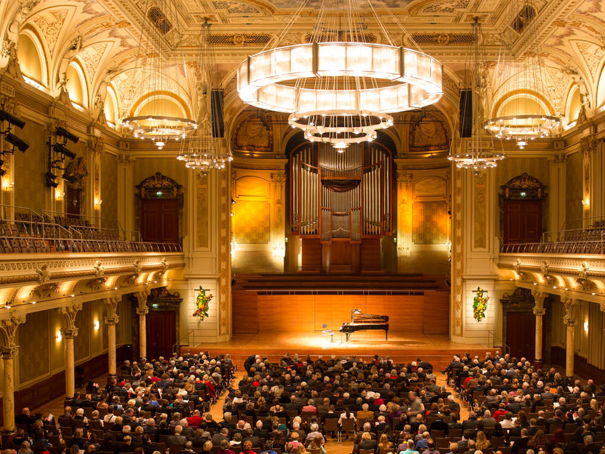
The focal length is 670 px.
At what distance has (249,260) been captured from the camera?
32061 mm

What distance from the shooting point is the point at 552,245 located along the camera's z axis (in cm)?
2073

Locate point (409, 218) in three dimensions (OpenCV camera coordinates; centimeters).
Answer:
(519, -43, 3210)

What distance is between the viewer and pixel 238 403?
1526 cm

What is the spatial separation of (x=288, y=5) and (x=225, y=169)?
8.09 metres

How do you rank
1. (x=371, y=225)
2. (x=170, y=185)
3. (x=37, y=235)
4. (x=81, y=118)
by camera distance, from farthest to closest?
(x=371, y=225) → (x=170, y=185) → (x=81, y=118) → (x=37, y=235)

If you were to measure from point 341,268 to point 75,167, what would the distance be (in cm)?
1389

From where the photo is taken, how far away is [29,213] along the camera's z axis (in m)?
18.7

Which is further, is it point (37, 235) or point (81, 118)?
point (81, 118)

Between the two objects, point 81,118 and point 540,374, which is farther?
point 81,118

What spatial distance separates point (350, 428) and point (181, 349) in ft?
40.2

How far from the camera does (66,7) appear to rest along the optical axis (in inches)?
749

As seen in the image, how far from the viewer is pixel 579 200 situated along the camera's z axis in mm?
23956

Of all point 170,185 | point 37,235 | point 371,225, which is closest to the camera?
point 37,235

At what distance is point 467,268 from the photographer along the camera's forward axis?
25.8 metres

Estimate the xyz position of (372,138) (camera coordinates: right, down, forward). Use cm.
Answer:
(134, -167, 1256)

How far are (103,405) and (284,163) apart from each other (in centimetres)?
1921

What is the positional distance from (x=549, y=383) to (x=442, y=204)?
606 inches

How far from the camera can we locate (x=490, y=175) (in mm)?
25575

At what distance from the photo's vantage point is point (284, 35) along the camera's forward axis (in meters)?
22.4

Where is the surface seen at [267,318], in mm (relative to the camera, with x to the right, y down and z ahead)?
(-1494, 3910, 28555)

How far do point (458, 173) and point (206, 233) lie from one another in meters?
10.3

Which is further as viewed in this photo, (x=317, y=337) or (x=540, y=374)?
(x=317, y=337)
